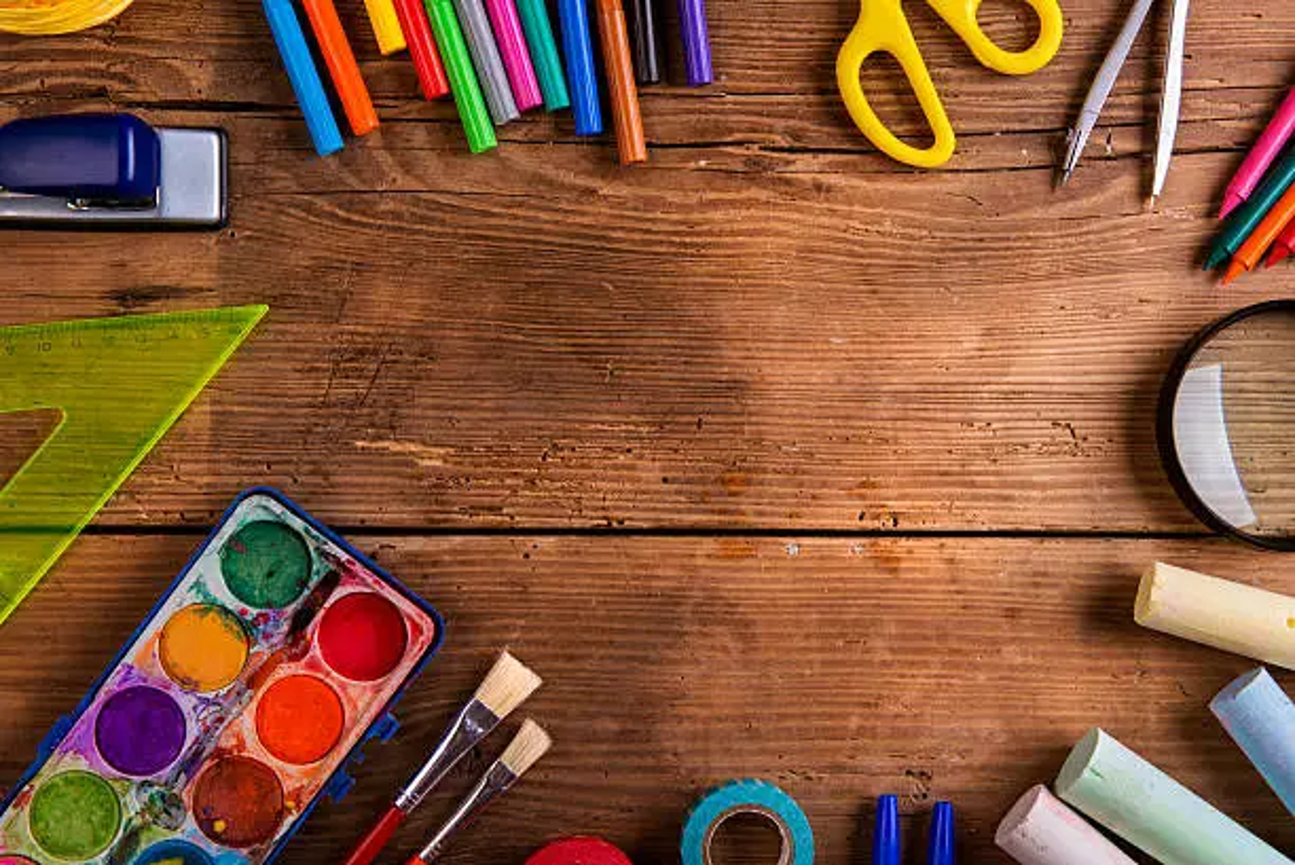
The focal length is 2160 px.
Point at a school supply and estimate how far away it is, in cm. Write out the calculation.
Location: (1217, 614)
Edge pixels: (1139, 589), (1293, 637)
Apparent size = sqrt((1293 - 1139)**2 + (637 - 589)**2) = 161 px
Physical size ~ 5.2 cm
Distance from the camera = focal length * physical size / apparent size = 2160 * 5.2 / 161 = 69.8 cm
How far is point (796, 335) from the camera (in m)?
0.710
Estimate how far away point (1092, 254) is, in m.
0.712
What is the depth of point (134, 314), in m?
0.699
